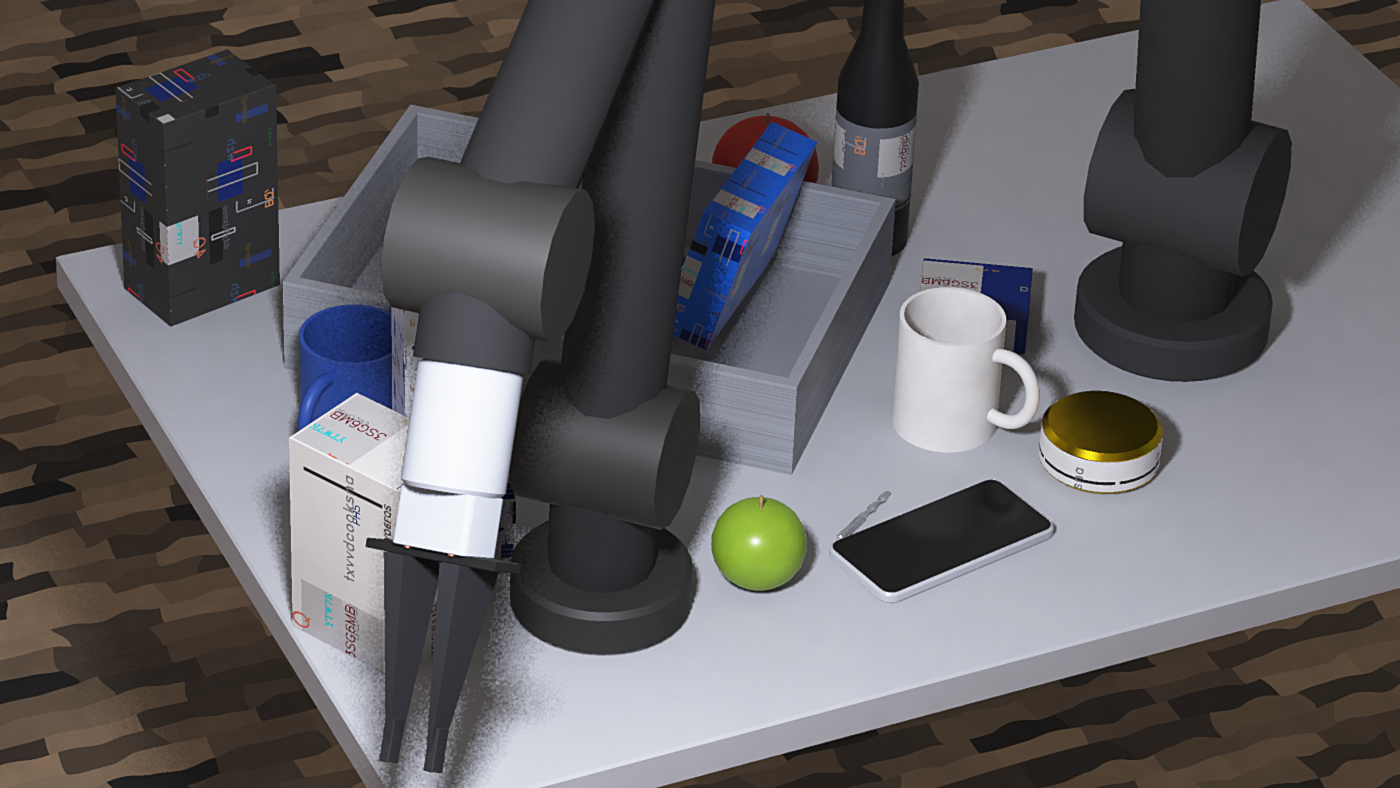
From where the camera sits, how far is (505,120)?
104.47 inches

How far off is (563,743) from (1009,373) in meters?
0.538

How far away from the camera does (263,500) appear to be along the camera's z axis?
3.078m

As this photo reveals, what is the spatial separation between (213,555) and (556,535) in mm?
1198

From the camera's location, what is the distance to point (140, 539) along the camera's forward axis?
4.104 m

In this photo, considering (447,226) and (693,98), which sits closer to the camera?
(447,226)

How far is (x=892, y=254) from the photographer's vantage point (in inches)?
132.38

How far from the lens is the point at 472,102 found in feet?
15.631

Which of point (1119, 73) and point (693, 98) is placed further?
point (1119, 73)

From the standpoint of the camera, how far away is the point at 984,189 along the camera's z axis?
3446 mm

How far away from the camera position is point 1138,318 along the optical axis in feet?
10.636

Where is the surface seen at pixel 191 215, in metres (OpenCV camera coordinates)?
(-0.365, -0.128, 3.209)

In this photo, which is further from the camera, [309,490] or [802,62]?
[802,62]

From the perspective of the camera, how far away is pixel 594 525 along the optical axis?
2918 mm

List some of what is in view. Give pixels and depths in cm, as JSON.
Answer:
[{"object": "box", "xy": [198, 186], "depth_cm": 320.0}, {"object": "mug", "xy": [954, 371], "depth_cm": 311.6}]

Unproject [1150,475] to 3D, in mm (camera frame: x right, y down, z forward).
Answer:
(315, 57, 3127)

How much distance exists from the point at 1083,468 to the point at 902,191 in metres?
0.327

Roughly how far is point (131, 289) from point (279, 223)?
0.145 metres
